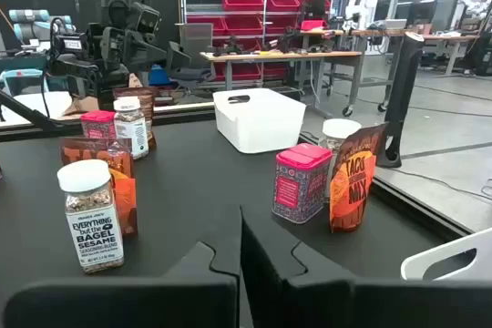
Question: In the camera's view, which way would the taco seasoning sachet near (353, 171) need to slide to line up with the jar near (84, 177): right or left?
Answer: left

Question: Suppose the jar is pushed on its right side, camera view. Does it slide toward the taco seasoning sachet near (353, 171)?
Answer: no

